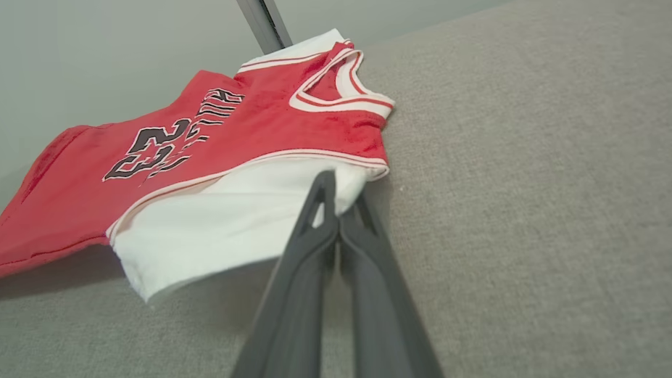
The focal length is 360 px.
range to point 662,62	20 centimetres
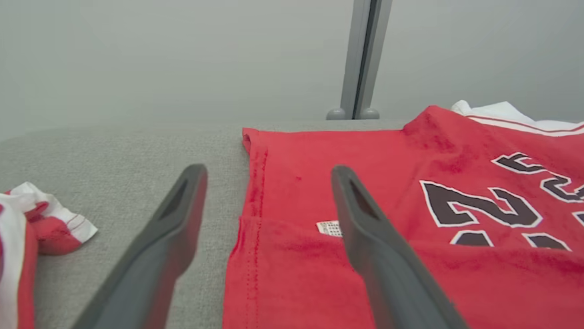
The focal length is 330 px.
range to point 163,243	7 centimetres
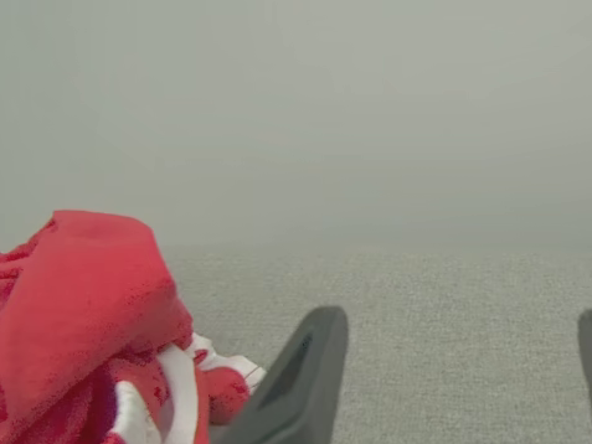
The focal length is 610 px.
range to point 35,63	75 centimetres
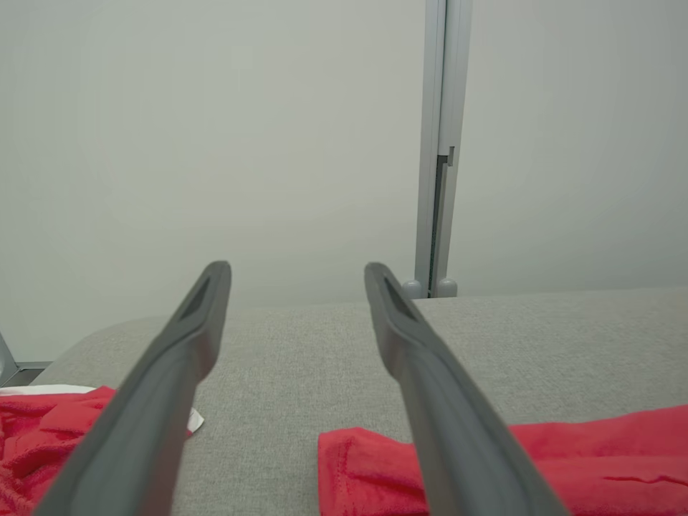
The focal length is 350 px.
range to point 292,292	73 centimetres
